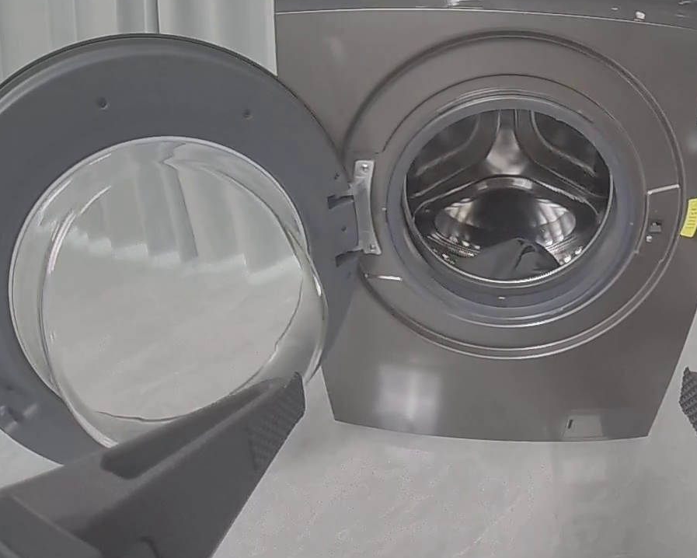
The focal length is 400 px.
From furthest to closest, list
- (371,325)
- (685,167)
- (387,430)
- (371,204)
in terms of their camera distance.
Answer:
1. (387,430)
2. (371,325)
3. (371,204)
4. (685,167)

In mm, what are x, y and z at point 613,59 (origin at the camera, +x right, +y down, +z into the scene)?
(273, -229, 319)

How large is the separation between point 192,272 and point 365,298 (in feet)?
0.865

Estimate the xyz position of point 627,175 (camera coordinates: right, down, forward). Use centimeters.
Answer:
(32.5, -11.3, 38.8)

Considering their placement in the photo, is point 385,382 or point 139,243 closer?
point 139,243

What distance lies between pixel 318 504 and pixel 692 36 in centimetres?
86.7

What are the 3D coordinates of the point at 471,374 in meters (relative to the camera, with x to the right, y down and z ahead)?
(0.185, 0.157, 0.628)

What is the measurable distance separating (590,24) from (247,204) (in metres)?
0.406

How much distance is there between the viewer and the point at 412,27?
0.382 m

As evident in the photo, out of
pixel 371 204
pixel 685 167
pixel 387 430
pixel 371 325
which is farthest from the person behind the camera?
pixel 387 430

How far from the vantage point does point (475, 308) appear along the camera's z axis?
565mm

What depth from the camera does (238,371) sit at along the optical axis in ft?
1.648

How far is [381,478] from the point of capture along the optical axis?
71.0cm

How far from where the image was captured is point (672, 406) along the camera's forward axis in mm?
662

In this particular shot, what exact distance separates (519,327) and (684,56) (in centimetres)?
42.5

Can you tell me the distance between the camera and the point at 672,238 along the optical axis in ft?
1.334

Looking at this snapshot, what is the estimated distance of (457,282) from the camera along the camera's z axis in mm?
611

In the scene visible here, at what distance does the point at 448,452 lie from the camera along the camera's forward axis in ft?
2.386

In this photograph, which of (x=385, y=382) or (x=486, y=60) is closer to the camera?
(x=486, y=60)

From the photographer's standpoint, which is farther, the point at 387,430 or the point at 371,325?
the point at 387,430

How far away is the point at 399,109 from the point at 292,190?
0.514ft

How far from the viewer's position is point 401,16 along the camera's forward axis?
0.378 metres

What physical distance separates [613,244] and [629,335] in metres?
0.161
